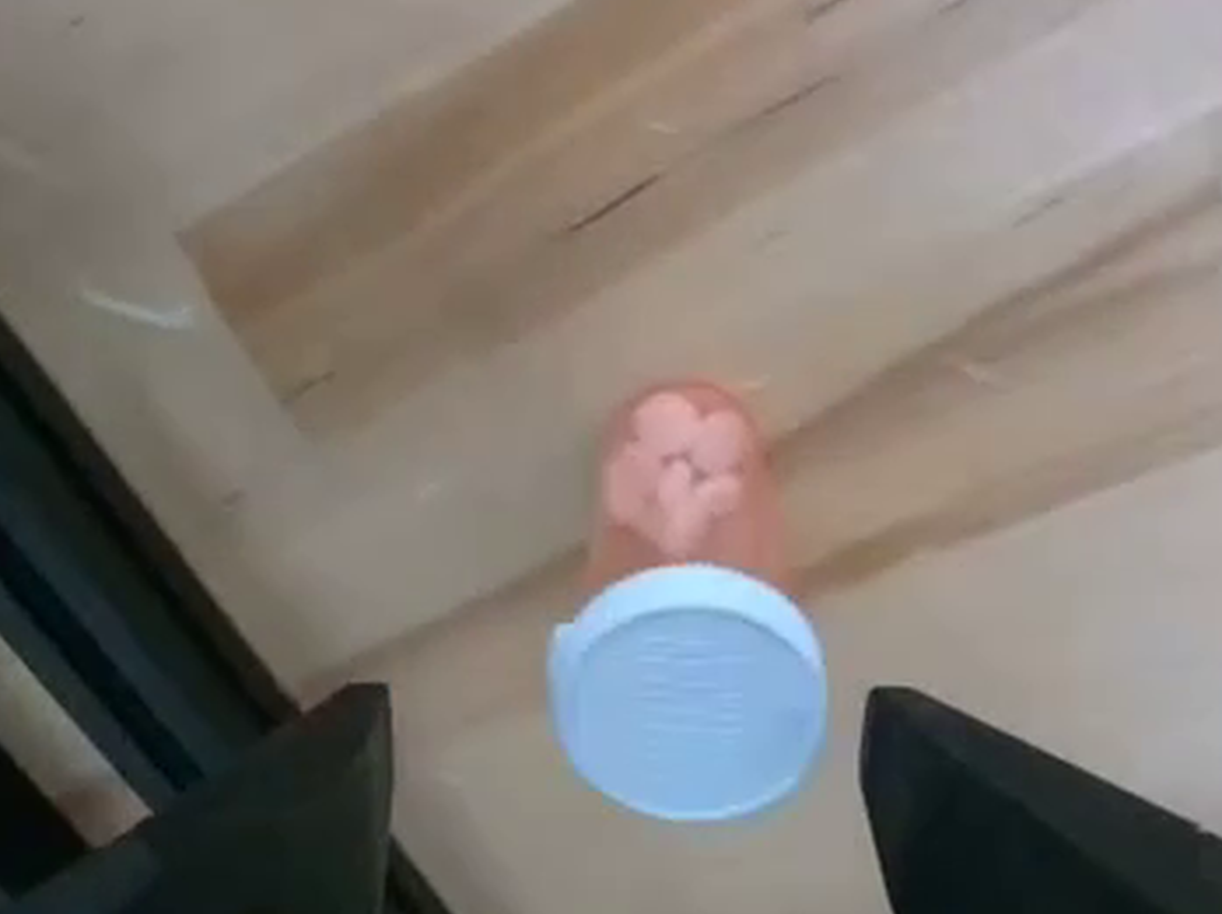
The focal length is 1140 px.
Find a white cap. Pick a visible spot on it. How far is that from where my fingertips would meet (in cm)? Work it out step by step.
Where the fingertips would meet: at (633, 734), depth ≈ 11.0 cm
White cap: at (684, 660), depth ≈ 11.6 cm
Ahead = object depth - fingertip depth = 11.6 - 11.0 = 0.6 cm
Right of the fingertips ≈ 0.6 cm
Down from the fingertips ≈ -0.6 cm
Distance = √(ahead² + right² + down²) = √(0.6² + 0.6² + (-0.6)²) = 1.0 cm
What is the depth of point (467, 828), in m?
0.219
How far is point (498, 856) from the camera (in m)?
0.222
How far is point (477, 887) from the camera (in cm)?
22.7
